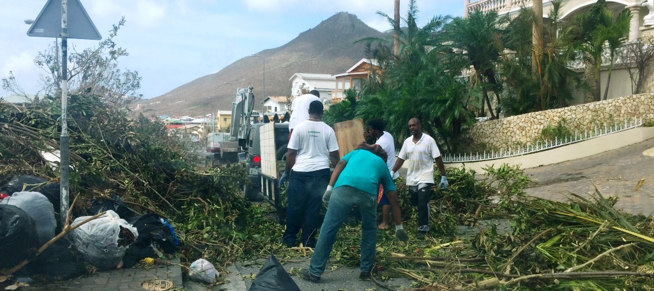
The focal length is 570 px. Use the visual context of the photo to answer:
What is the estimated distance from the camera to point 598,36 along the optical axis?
16516 mm

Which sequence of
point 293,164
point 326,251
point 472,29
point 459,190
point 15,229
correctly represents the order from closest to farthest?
point 15,229 < point 326,251 < point 293,164 < point 459,190 < point 472,29

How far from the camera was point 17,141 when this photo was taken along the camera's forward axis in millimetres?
7238

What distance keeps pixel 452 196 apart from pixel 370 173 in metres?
3.56

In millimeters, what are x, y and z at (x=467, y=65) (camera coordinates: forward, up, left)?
(19172, 2687, -4718)

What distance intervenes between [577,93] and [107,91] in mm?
14392

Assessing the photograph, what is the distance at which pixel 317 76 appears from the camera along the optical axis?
6969 cm

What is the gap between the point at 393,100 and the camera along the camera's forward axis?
60.6 ft

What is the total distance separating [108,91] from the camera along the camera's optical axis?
47.0 feet

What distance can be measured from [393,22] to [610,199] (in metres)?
19.3

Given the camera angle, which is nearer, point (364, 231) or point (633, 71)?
point (364, 231)

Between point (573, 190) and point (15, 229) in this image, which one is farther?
point (573, 190)

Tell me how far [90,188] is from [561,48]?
14.7m

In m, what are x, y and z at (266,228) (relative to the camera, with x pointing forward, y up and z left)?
(7.96, -1.16, 0.85)

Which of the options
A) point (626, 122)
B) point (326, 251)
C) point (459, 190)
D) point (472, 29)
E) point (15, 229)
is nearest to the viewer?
point (15, 229)

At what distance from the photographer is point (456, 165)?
1820 cm

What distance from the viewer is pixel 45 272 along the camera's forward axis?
5.20 metres

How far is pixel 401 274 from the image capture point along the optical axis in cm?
591

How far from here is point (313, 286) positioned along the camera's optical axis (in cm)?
564

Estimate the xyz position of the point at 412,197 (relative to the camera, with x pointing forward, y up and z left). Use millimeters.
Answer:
(8094, -744, -1211)

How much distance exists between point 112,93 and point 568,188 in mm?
11844

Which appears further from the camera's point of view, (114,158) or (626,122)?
(626,122)

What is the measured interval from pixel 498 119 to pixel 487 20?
3612 mm
